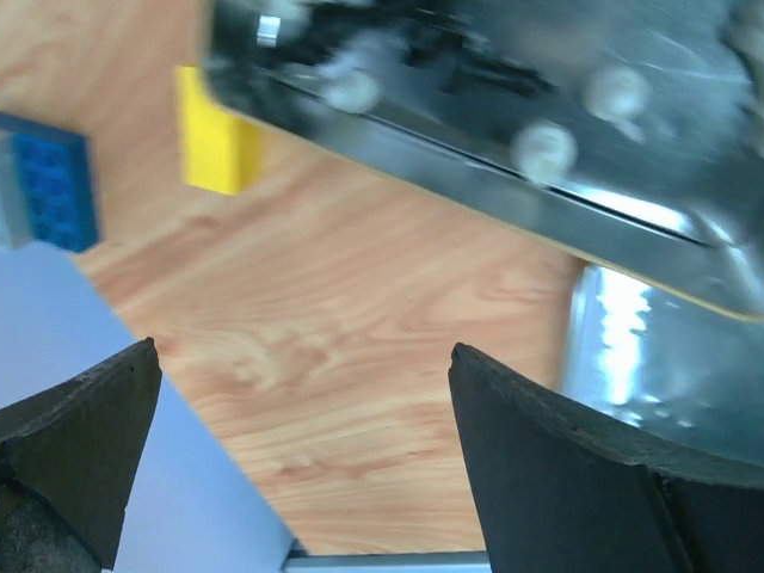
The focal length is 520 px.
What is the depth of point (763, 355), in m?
0.193
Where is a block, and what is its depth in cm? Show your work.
Position in the image: (51, 149)
Opposite edges: (24, 119), (89, 246)
Size in pixels = √((89 - 24)² + (246 - 119)²) = 143 px
True size ≈ 7.4 cm
Distance from the camera = focal length · true size / size in pixels = 520 · 7.4 / 143 = 26.9 cm
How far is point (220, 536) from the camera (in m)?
0.381
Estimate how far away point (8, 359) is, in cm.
30.4
